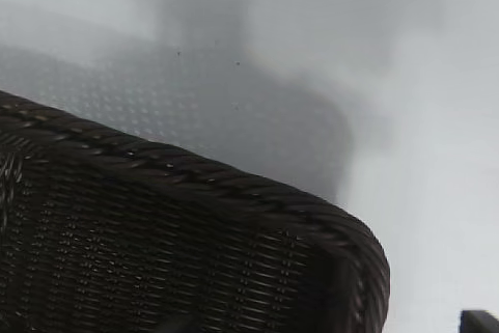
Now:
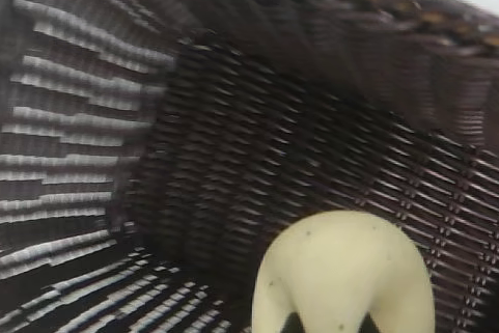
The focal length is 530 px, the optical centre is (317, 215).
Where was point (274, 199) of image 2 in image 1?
[112, 270]
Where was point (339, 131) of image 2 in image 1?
[157, 214]
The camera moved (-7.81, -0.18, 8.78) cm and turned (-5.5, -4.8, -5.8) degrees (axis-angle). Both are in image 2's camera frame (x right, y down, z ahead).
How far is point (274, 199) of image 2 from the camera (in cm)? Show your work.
Same point in image 1: (112, 270)
Lens distortion: small
Corrected for the turn = (112, 270) rotated by (5.5, 4.8, 5.8) degrees = (160, 200)
Parallax in x = 160 - 274 = -114 px
Pixels from centre = 160 - 317 = -157 px
Depth = (focal length · move right - pixels from centre · move ahead) / parallax = (530 · (-7.81) - (-157) · 8.78) / (-114) = (-4139.3 - (-1378.46)) / (-114) = -2760.84 / (-114) = 24.2 cm
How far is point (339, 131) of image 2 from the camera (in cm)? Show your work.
Same point in image 1: (157, 214)
Lens distortion: small
Corrected for the turn = (157, 214) rotated by (5.5, 4.8, 5.8) degrees = (207, 150)
Parallax in x = 207 - 339 = -132 px
Pixels from centre = 207 - 317 = -110 px
Depth = (focal length · move right - pixels from centre · move ahead) / parallax = (530 · (-7.81) - (-110) · 8.78) / (-132) = (-4139.3 - (-965.8)) / (-132) = -3173.5 / (-132) = 24.0 cm
